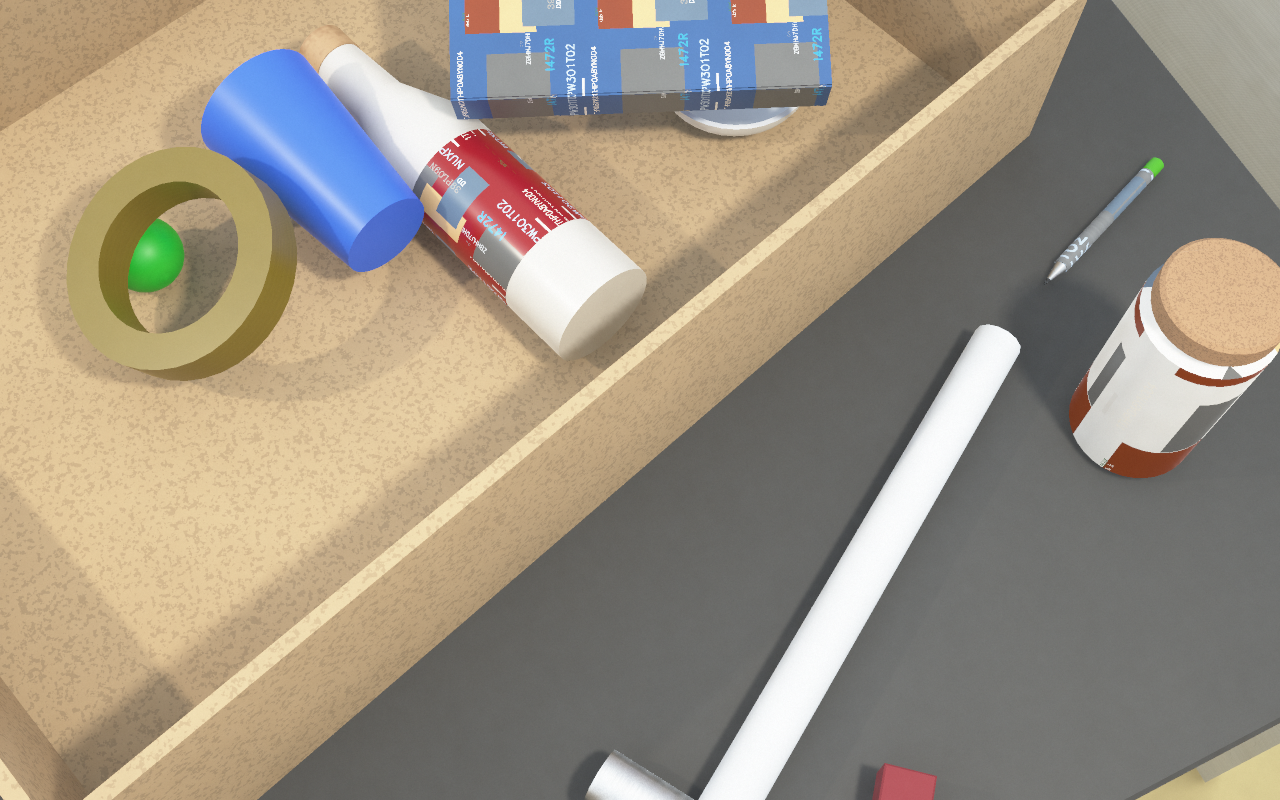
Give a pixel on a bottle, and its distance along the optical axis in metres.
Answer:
(488,204), 0.705 metres

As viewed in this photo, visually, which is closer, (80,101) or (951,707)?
(951,707)

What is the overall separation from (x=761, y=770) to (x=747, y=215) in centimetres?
30.4

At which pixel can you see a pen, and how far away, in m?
(1105, 218), 0.769 m

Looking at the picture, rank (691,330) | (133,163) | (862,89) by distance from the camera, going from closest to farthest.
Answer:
(691,330) → (133,163) → (862,89)

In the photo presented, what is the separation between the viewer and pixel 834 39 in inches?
32.58

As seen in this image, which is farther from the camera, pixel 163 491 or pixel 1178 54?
pixel 1178 54

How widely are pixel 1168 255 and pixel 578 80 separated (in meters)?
0.334

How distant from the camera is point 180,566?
68.1cm

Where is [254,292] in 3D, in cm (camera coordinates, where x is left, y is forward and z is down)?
(18.0, 66.2, -5.0)

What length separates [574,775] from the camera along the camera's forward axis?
2.109 feet

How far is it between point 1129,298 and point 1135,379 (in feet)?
0.433

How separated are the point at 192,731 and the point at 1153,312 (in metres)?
0.430

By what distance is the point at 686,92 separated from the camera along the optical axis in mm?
704

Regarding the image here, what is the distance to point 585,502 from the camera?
68.2 cm

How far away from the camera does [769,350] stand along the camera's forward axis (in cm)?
72.7

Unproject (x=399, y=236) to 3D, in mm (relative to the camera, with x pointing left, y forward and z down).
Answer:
(123, 721, -83)

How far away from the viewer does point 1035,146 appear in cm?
79.9

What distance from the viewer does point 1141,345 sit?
2.044 ft
